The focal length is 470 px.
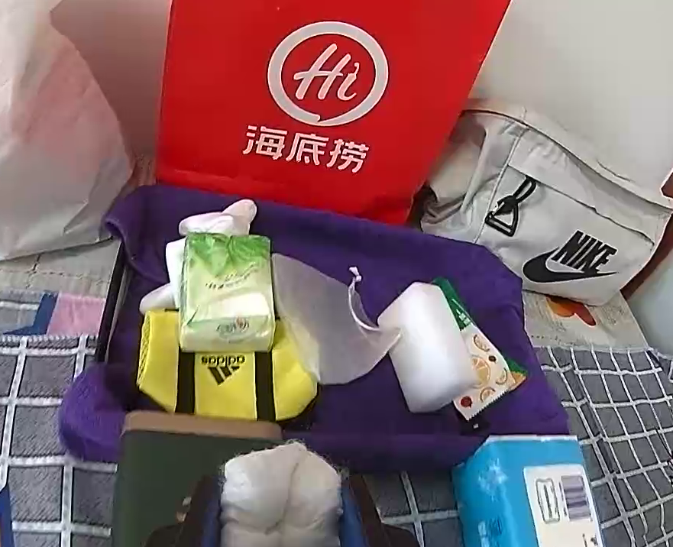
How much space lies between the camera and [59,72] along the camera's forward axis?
234 mm

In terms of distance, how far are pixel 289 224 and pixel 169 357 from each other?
0.174 m

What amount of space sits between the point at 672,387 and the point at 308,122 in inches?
21.47

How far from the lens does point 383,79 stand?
32.6cm

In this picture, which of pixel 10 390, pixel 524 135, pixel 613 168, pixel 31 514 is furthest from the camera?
pixel 613 168

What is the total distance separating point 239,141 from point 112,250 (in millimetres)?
130

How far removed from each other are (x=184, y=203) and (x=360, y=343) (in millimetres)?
177

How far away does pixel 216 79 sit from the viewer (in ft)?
1.006

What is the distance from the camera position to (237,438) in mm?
206

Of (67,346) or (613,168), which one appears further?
(613,168)

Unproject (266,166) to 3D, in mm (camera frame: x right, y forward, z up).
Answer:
(-53, 365, 86)

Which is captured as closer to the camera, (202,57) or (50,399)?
(50,399)

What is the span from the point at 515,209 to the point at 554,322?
144mm

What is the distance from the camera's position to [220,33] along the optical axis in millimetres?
282

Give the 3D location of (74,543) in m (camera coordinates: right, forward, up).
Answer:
(-0.135, 0.186, -0.136)

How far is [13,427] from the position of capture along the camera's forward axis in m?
0.217

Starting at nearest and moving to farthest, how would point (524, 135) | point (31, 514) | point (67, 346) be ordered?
point (31, 514)
point (67, 346)
point (524, 135)

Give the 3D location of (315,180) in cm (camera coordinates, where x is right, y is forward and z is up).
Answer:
(-1.6, 38.2, 7.7)

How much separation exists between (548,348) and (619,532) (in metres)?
0.194

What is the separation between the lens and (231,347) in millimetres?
263

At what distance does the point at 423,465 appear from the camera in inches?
10.98

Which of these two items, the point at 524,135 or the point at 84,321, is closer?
the point at 84,321

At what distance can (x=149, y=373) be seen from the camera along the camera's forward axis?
0.239 meters
